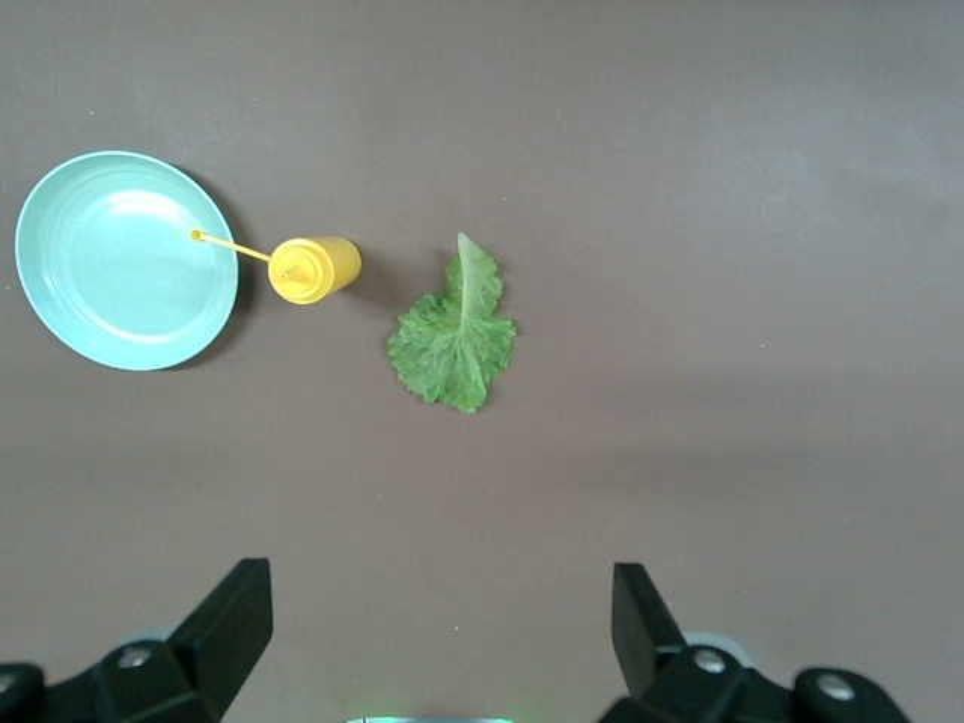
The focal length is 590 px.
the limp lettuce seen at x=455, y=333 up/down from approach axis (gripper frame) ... Up: 1.7 inches.
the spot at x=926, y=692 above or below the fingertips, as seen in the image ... Below.
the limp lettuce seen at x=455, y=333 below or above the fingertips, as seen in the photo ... Above.
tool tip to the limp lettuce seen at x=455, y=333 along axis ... 16.0 inches.
